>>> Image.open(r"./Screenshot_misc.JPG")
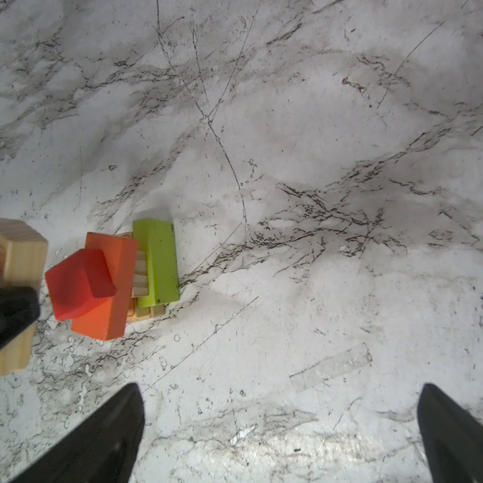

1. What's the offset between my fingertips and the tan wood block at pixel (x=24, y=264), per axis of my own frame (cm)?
The move is 10.8 cm to the left, 2.5 cm up and 4.2 cm forward.
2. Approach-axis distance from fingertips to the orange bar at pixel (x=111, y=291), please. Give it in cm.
7.7 cm or so.
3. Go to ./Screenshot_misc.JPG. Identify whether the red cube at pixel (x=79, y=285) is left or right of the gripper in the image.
Left, as far as I can tell.
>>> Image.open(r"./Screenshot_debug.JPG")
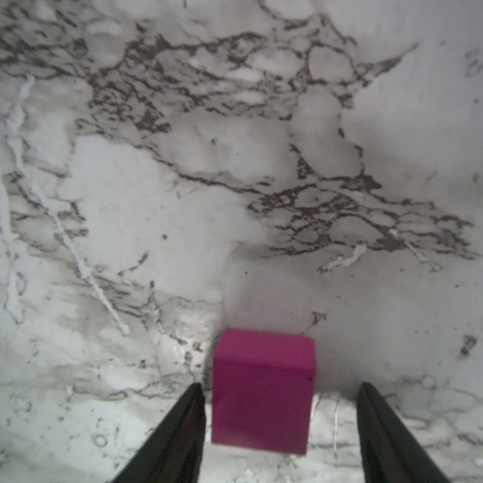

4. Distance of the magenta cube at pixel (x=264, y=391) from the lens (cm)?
About 8.3 cm.
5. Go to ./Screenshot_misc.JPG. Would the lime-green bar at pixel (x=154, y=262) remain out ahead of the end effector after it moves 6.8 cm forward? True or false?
True.
